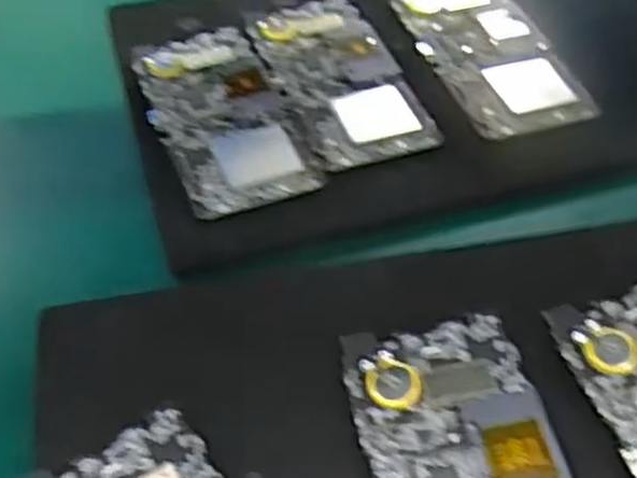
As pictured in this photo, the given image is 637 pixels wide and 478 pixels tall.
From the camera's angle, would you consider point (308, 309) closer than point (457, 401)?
No

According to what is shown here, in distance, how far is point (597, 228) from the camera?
413 millimetres

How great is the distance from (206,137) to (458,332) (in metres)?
0.18

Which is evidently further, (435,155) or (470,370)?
(435,155)

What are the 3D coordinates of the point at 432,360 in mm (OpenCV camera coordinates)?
(47, 50, 347)

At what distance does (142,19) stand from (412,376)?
320 millimetres

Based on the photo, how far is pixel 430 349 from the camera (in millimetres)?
350

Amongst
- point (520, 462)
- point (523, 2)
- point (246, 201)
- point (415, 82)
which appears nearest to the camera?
point (520, 462)

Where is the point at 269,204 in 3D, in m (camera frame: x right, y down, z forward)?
(-0.025, -0.018, 0.426)

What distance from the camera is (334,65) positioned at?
49.1cm

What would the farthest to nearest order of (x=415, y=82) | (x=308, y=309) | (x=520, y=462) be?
(x=415, y=82)
(x=308, y=309)
(x=520, y=462)

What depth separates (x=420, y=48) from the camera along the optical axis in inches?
19.82

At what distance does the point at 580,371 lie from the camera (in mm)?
346

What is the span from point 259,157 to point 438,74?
123 millimetres

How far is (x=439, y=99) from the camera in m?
0.47

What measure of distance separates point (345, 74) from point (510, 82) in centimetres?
9.4

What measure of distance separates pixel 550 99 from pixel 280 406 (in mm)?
242

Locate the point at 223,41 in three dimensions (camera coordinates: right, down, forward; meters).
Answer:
(-0.058, -0.121, 0.503)

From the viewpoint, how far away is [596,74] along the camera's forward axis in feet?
1.60

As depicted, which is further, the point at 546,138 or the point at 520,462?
the point at 546,138

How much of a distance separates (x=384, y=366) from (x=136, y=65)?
253 mm

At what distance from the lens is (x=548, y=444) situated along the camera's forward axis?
324mm

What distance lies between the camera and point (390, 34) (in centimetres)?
50.8
